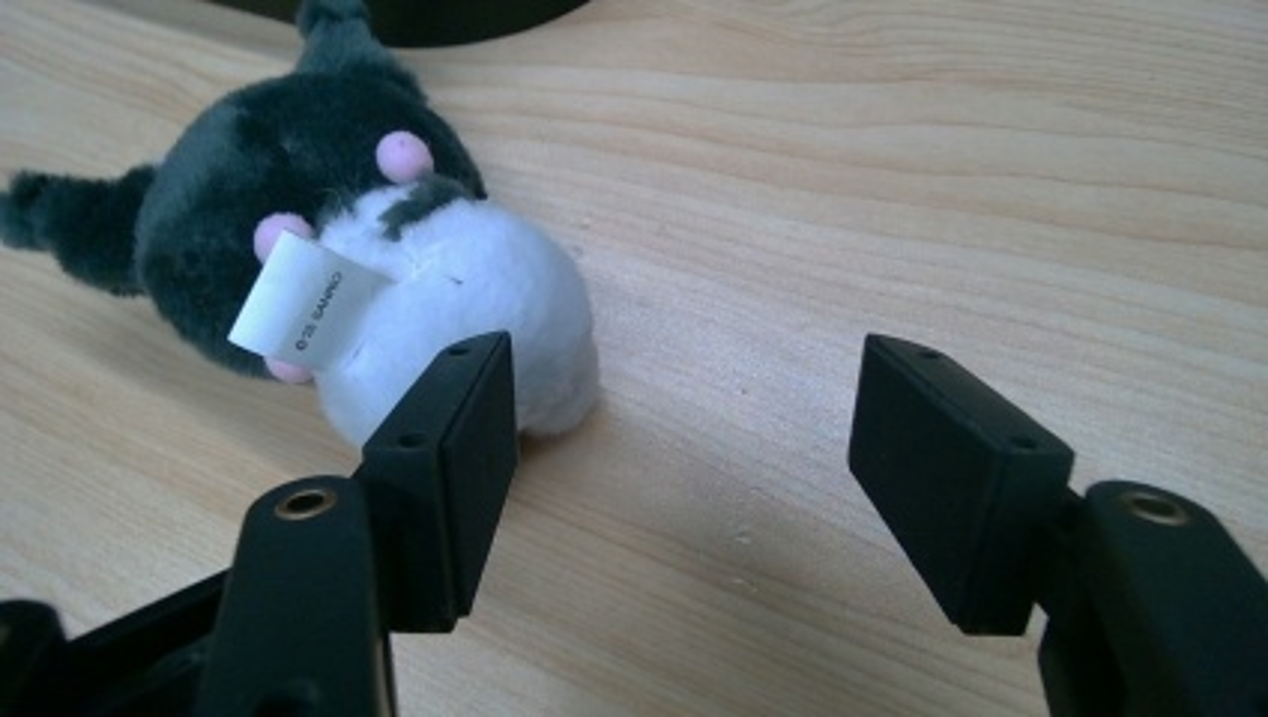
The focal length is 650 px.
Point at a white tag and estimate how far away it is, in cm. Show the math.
Pixel: (297, 327)
Opposite edges: (282, 360), (334, 256)
Size in pixels = √((334 − 282)² + (360 − 256)²) = 116 px
Physical size ≈ 1.7 cm
Distance from the camera = focal length × physical size ÷ size in pixels = 650 × 1.7 ÷ 116 = 9.5 cm
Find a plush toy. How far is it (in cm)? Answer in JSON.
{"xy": [324, 156], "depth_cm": 12.3}
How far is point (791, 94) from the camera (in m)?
0.180
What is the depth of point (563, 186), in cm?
17.3
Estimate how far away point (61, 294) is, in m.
0.172
